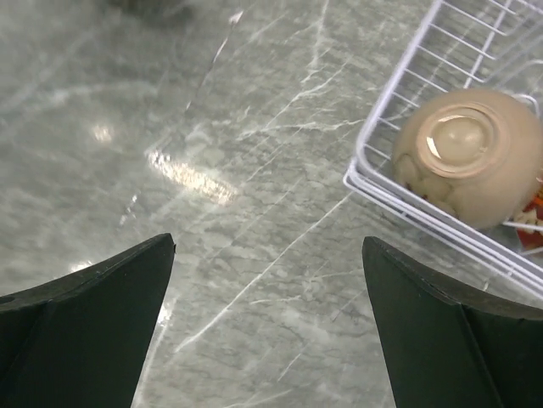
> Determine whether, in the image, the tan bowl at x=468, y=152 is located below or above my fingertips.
above
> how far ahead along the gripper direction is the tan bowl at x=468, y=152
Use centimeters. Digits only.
8.6
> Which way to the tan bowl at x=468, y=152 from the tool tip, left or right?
right
